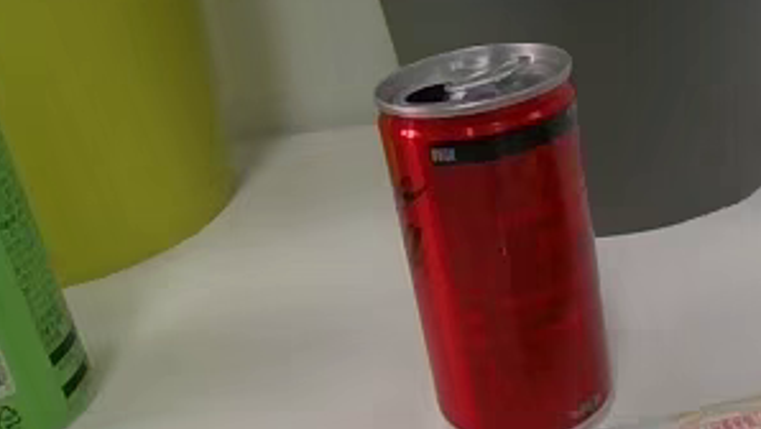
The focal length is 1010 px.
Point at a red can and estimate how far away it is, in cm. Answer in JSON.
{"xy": [489, 177], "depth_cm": 24.9}
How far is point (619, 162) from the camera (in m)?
0.385
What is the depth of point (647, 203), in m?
0.393
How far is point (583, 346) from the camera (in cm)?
27.9
